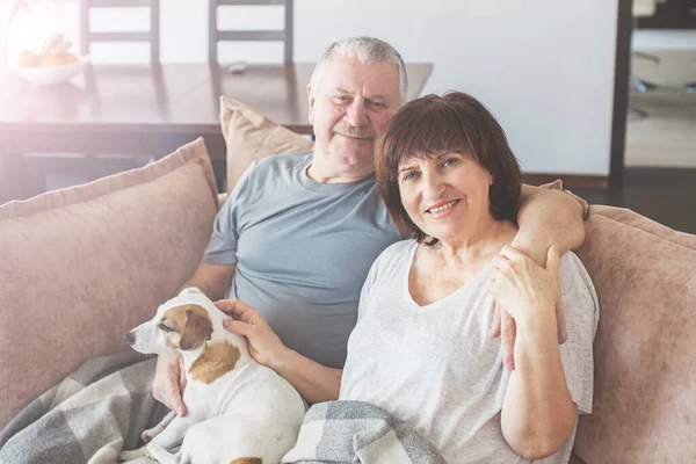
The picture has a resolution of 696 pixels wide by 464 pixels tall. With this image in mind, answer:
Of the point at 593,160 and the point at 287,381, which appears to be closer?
the point at 287,381

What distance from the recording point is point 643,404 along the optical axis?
138cm

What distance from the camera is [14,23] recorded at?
16.4 feet

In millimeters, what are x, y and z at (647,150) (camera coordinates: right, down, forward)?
(1709, -466, 5141)

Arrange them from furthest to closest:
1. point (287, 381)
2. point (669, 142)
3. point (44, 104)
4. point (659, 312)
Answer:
point (669, 142), point (44, 104), point (287, 381), point (659, 312)

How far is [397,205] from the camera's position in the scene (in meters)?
1.71

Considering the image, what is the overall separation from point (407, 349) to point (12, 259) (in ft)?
2.51

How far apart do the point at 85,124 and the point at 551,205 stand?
1.72 m

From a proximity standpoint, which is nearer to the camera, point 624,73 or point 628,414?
point 628,414

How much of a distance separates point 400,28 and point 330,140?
9.05 feet

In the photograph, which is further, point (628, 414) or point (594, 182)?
point (594, 182)

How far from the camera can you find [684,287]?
137 centimetres

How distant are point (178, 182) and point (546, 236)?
952 mm

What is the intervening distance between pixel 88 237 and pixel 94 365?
260 millimetres

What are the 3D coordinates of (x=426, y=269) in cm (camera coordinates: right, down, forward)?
(14, 7, 164)

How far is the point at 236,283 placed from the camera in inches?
79.0

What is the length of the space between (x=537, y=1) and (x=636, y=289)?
322 cm

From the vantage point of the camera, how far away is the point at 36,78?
3.34m

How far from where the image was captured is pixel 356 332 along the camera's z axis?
1.66 metres

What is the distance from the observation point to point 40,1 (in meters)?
4.93

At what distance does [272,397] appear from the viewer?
1.65 metres

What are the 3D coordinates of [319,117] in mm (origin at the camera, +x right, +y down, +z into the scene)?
(-62, -247, 1954)

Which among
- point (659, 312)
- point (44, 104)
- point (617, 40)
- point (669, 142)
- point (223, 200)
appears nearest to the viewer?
point (659, 312)
